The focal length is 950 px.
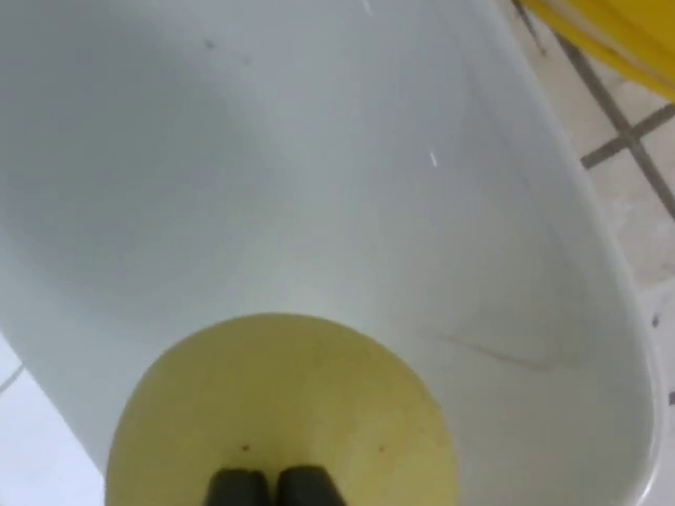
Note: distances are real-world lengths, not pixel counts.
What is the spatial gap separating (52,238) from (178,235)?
0.092 ft

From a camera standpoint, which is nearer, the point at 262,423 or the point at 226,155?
the point at 262,423

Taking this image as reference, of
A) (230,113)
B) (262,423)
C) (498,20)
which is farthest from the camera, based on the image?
(230,113)

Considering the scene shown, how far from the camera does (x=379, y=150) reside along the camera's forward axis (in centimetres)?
18.6

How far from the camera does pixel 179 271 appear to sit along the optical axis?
0.197m

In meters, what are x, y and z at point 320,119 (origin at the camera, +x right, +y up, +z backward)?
(-0.003, 0.026, -0.186)

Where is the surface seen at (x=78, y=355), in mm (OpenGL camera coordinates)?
(-56, -22, -203)

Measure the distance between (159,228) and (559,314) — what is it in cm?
8.0

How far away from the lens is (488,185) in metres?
0.180

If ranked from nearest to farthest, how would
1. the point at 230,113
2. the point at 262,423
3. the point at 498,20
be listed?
1. the point at 262,423
2. the point at 498,20
3. the point at 230,113

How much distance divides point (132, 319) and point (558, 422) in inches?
3.47

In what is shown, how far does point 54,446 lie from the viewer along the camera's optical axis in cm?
20.8

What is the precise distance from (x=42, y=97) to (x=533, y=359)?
0.110 metres

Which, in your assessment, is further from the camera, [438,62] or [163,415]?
[438,62]

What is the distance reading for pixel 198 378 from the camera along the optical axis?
0.416 feet

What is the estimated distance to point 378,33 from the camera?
7.06 inches

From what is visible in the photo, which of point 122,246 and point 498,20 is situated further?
point 122,246

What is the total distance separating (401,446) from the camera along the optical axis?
127 millimetres

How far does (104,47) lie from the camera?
189 mm

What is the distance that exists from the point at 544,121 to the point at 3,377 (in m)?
0.126

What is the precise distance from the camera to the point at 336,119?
7.32 inches

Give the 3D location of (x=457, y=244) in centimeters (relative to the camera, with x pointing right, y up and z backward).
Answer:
(2.3, 0.2, -18.6)
